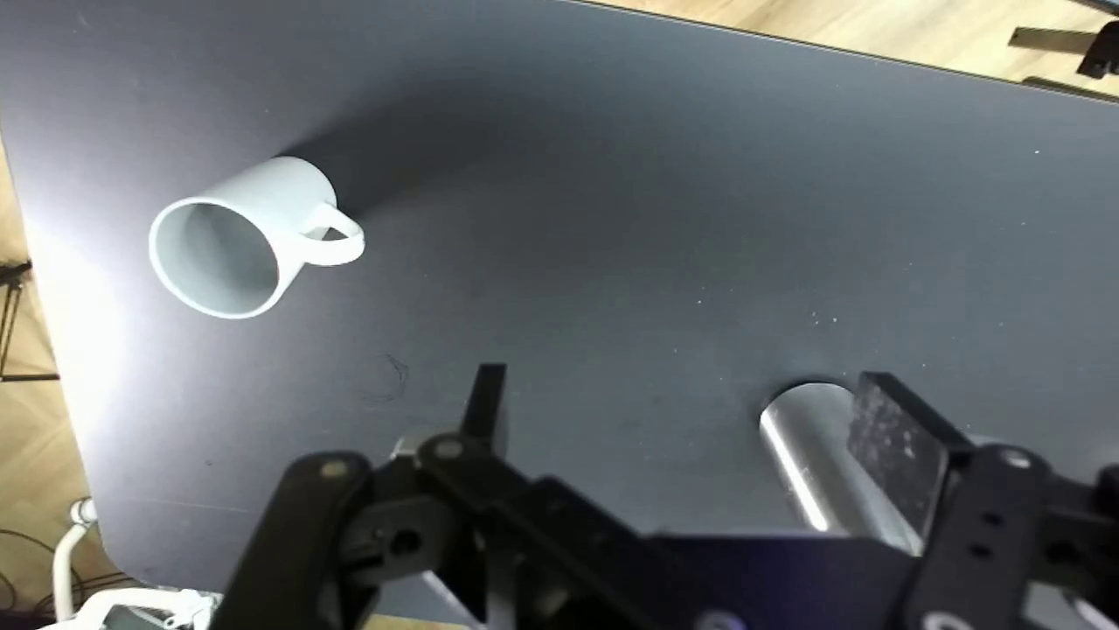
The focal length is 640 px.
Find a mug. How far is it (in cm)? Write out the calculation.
Pixel: (234, 239)
Edges: (166, 287), (334, 190)
Size in pixels = √((334 - 166)² + (287 - 190)²) = 194 px
Real size ≈ 14.2 cm
Distance from the camera = focal length × real size / size in pixels = 640 × 14.2 / 194 = 46.8 cm
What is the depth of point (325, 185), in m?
0.506
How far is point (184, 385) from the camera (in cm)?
61.4
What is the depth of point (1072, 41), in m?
0.567
